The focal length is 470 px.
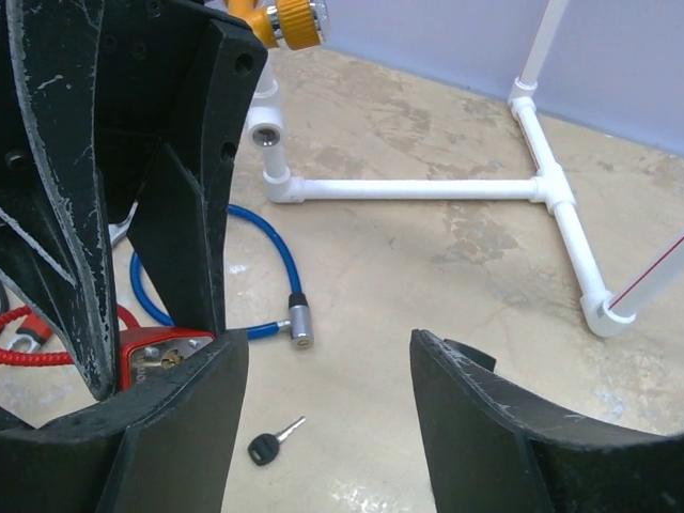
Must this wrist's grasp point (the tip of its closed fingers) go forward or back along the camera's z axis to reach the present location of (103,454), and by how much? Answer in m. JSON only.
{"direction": "back", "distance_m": 0.092}

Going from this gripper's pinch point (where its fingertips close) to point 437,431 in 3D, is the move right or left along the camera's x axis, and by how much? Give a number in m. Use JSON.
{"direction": "right", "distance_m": 0.028}

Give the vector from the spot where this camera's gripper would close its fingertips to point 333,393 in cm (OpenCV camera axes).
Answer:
(-0.3, 11.3, 32.7)

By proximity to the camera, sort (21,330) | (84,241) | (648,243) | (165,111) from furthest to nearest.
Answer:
(648,243) → (21,330) → (165,111) → (84,241)

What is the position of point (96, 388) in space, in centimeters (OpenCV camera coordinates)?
(-7.7, 4.1, 14.2)

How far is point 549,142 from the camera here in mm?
693

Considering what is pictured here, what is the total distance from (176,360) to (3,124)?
0.300ft

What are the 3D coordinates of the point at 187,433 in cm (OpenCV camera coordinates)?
(-3.0, 3.4, 8.8)

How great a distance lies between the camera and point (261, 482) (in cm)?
42.6

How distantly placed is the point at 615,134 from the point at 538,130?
0.154 meters

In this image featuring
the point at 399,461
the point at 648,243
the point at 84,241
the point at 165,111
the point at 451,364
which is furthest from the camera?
the point at 648,243

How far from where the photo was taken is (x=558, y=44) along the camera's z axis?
66.8 cm

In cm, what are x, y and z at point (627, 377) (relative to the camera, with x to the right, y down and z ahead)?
(30.3, 12.9, 49.4)

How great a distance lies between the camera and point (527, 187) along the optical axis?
60.7cm

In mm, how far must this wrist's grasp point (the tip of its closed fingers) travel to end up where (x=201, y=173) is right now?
76

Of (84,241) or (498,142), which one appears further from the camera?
(498,142)

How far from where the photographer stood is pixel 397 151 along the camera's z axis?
0.673 metres

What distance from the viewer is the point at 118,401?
0.276ft

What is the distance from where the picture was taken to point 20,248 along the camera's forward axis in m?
0.162

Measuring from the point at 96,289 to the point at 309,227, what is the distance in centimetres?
45.8

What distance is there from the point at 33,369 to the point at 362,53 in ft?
2.239

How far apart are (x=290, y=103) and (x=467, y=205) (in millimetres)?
319

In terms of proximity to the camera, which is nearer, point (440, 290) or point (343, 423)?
point (343, 423)

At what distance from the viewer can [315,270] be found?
21.92 inches

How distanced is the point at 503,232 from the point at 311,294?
260 millimetres

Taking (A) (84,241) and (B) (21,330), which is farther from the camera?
(B) (21,330)

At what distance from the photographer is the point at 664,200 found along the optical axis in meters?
0.636
